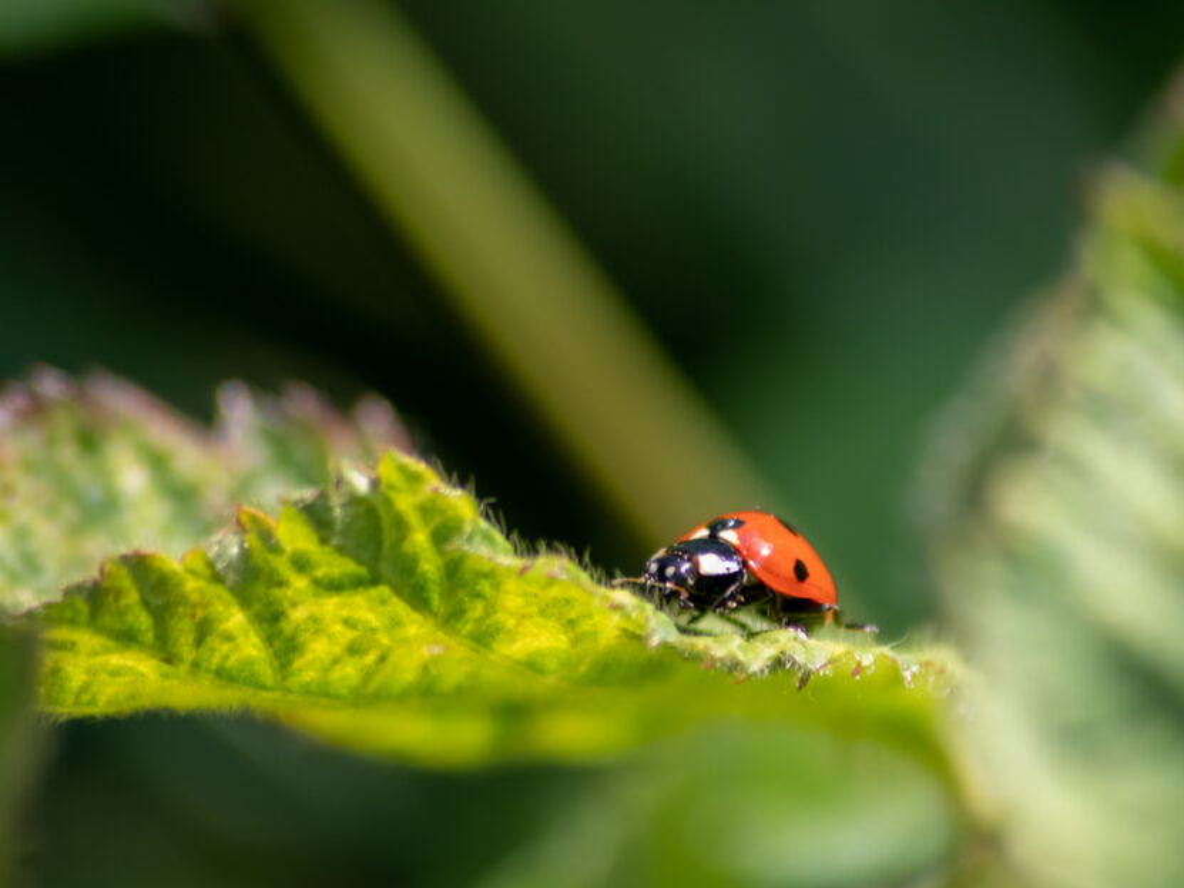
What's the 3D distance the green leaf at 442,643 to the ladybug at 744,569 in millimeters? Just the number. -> 22
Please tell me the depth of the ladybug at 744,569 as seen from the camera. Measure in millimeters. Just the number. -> 96
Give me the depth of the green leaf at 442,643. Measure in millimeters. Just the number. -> 77
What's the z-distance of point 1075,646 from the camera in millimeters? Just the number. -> 104
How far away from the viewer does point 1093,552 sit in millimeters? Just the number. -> 105
